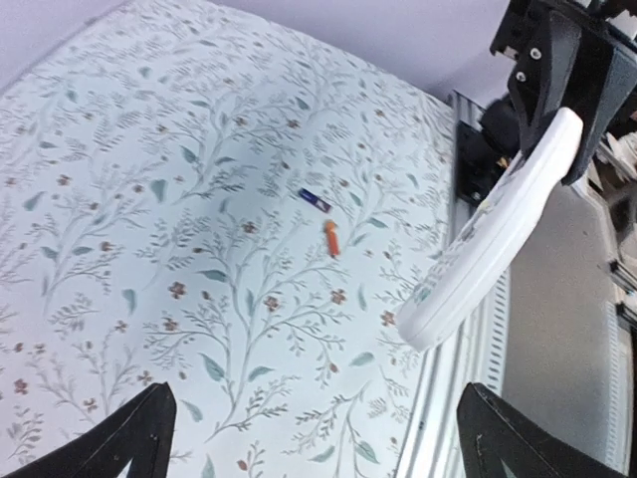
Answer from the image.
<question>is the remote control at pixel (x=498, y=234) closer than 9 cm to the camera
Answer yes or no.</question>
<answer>No</answer>
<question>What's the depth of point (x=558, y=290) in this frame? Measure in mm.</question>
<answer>Roughly 483 mm from the viewpoint.</answer>
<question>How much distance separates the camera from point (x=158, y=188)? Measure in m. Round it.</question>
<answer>It's 0.36 m away.</answer>
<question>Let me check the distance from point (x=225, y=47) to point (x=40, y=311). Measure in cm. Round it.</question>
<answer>Just about 49 cm.</answer>
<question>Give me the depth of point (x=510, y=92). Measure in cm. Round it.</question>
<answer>That's 17 cm.</answer>
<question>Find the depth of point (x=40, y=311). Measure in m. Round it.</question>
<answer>That's 0.26 m.</answer>
